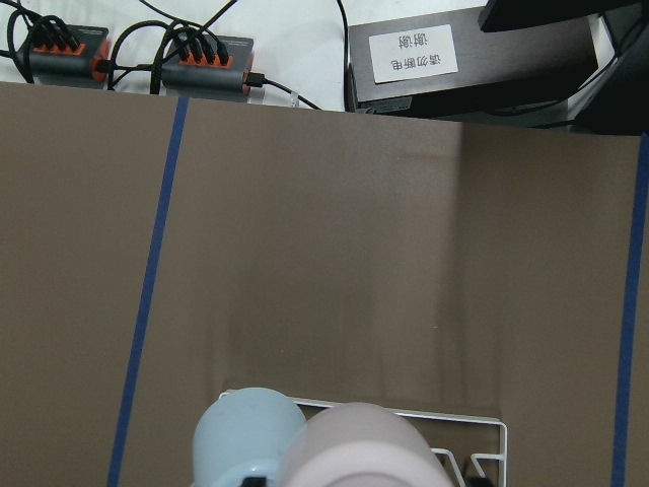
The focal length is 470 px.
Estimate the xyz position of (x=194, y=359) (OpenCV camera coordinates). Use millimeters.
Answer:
(-112, 100, 400)

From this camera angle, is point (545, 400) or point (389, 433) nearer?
point (389, 433)

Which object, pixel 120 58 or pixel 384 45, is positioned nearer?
pixel 384 45

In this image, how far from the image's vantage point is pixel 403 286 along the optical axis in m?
0.394

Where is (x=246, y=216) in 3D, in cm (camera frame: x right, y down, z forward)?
(-6.9, -2.2, 41.2)

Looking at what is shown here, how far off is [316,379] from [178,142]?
243 millimetres

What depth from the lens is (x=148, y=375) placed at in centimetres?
40.1

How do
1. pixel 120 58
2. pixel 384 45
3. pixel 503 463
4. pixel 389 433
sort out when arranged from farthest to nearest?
pixel 120 58 > pixel 384 45 > pixel 503 463 > pixel 389 433

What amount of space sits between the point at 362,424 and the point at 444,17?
0.417 m

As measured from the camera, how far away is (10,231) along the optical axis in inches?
16.83

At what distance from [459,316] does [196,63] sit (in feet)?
1.247

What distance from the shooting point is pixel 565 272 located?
38.5 cm

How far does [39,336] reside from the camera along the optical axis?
413mm

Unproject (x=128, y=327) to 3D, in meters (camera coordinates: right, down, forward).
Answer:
(-0.172, 0.074, 0.408)

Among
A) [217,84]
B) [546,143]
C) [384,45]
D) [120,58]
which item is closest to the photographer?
[546,143]

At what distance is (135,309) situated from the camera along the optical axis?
16.11 inches

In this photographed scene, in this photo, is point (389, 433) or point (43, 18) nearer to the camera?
point (389, 433)

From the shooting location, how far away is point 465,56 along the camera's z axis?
0.451 meters

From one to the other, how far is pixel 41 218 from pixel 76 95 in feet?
0.391

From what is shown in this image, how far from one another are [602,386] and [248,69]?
0.461 m

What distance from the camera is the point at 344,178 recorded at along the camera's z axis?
409mm

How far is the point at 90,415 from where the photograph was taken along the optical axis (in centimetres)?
40.0

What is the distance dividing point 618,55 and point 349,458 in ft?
1.727
